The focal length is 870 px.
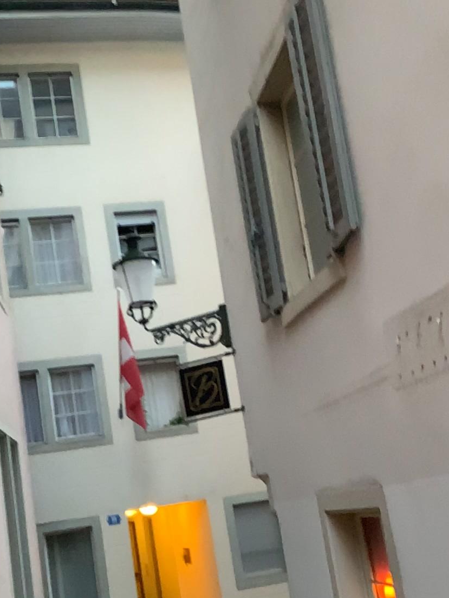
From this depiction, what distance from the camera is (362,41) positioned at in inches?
178

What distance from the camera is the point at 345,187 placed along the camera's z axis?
4.87 m

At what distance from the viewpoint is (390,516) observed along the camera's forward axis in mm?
4766

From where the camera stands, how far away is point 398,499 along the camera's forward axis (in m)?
4.61

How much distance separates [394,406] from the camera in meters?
4.50

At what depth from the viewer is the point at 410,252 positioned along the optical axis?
4.18 meters
